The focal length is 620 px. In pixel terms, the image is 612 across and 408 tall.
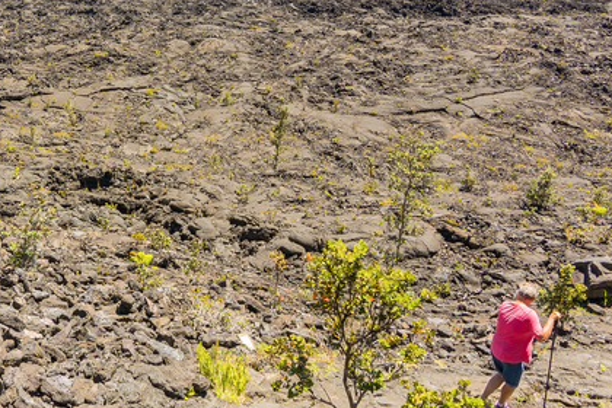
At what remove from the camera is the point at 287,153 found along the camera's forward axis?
1359 cm

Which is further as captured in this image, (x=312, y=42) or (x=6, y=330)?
(x=312, y=42)

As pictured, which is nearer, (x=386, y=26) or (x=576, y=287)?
(x=576, y=287)

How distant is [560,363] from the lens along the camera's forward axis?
7572 mm

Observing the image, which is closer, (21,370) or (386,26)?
(21,370)

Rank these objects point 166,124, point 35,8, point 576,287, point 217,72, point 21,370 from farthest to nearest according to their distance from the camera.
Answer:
point 35,8 > point 217,72 > point 166,124 > point 576,287 > point 21,370

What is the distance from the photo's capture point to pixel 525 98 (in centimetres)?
1716

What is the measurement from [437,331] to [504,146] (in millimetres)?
7672

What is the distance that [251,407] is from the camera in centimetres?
612

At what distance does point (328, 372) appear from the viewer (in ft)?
23.0

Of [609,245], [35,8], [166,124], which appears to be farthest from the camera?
[35,8]

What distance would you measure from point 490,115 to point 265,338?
10596 mm

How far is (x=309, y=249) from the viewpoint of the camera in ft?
31.7

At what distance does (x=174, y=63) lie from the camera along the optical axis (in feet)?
58.4

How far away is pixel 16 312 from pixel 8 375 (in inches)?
41.1

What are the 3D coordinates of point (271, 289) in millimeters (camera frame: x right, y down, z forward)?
(-539, 1131, 8615)

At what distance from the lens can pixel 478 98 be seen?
17086 millimetres

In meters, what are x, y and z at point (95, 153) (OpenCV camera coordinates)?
(-4.38, -1.04, 12.15)

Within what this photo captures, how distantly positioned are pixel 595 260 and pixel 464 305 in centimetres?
217

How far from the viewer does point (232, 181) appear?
11.9 meters

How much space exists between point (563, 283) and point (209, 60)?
43.9 feet

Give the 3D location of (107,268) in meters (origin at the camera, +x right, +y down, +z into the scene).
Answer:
(-2.71, 0.87, 8.08)

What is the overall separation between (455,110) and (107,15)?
485 inches
